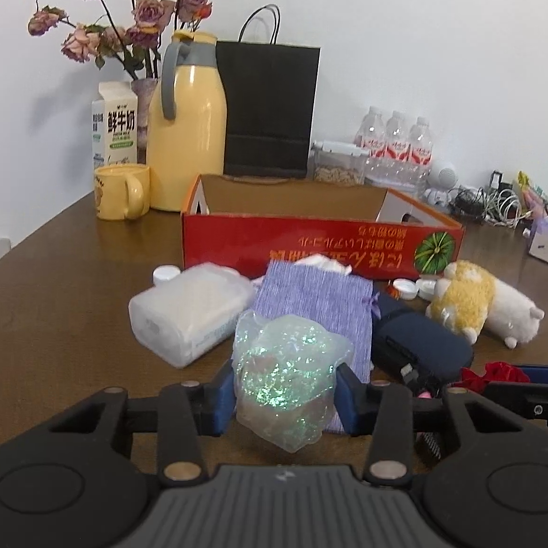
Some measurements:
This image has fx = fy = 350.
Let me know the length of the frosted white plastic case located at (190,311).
0.097 m.

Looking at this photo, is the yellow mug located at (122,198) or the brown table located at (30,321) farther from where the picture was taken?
The yellow mug.

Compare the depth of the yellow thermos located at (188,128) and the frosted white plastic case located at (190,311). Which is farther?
The yellow thermos.

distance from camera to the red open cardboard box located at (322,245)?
0.365 m.

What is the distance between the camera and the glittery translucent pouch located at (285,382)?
0.136 m.

